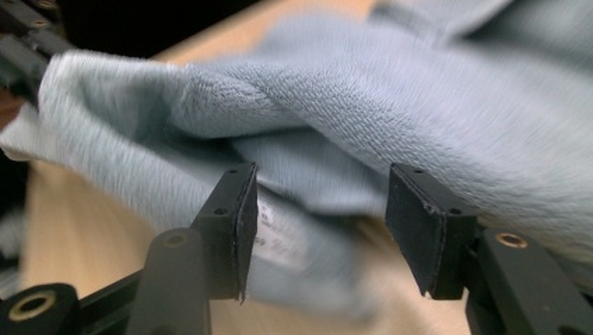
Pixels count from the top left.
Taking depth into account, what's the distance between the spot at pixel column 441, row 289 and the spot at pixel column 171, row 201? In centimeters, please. 10.0
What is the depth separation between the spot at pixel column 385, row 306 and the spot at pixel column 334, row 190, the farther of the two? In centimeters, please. 2.9
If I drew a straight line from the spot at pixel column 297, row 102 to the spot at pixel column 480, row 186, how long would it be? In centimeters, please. 9.4
